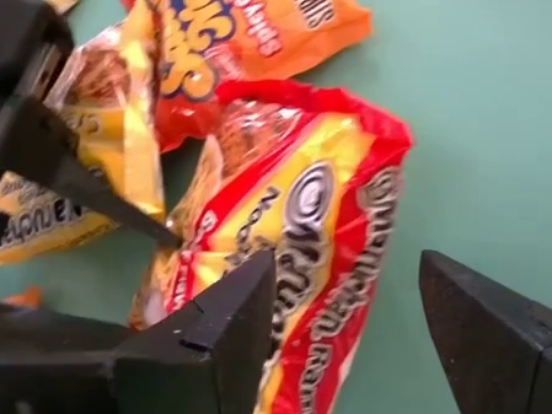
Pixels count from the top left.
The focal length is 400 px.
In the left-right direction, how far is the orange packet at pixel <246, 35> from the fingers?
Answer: That's 46 mm to the left.
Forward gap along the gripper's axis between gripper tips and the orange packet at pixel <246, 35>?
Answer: 112 mm in the pointing direction.
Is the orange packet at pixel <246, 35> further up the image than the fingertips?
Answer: Yes.
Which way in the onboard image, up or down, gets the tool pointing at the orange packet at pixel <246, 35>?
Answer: Camera frame says up.
